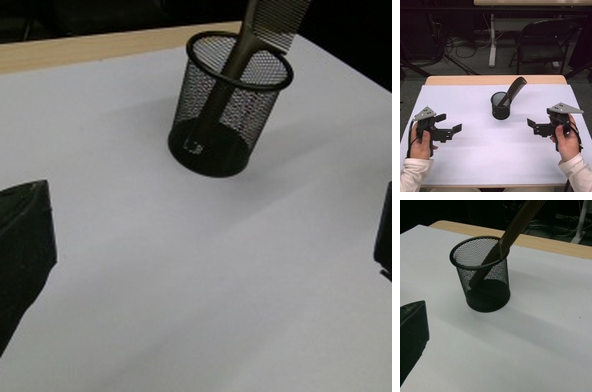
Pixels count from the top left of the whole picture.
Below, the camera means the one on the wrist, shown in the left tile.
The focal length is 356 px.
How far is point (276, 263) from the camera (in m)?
0.28
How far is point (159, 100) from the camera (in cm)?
39.4
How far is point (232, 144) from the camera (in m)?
0.31
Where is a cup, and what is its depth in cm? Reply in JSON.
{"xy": [222, 105], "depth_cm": 27.6}
